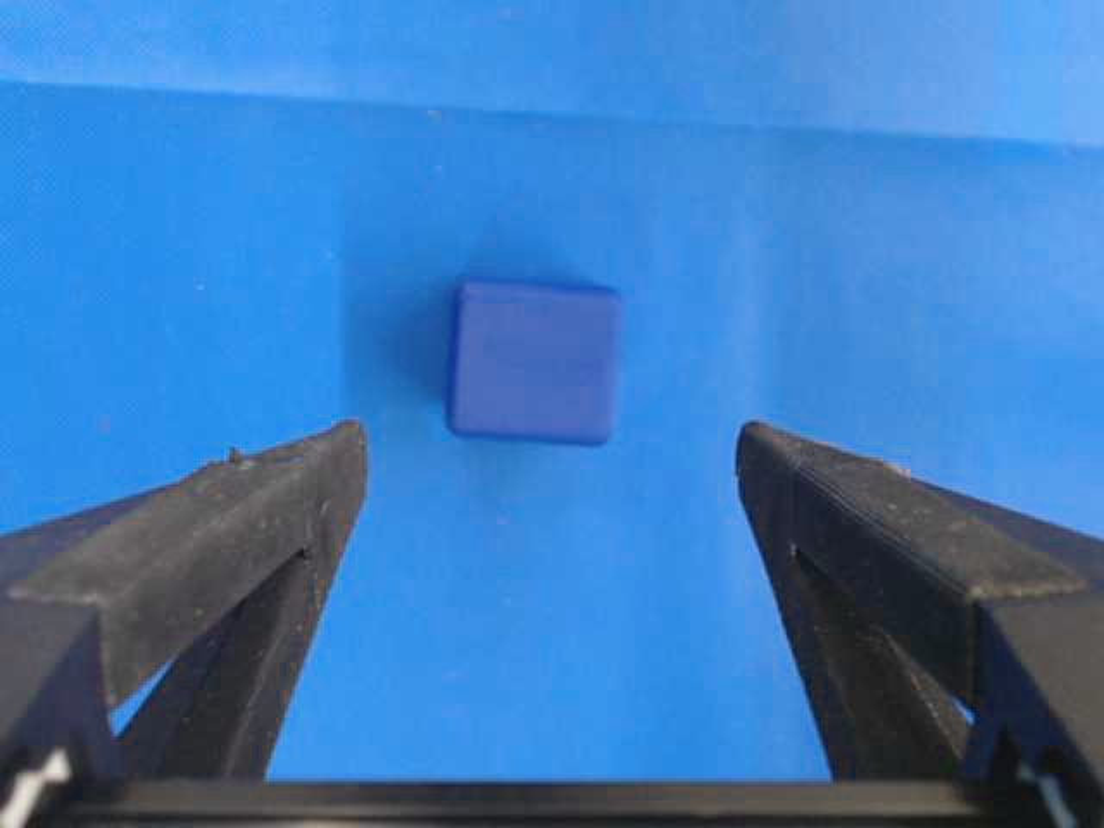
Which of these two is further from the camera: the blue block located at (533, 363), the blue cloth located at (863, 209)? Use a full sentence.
Of the blue block located at (533, 363) and the blue cloth located at (863, 209), the one with the larger depth is the blue cloth.

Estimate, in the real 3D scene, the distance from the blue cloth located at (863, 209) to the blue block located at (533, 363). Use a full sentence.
A string stretched from the blue cloth located at (863, 209) to the blue block located at (533, 363) would measure 109 mm.

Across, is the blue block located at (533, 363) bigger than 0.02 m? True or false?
true

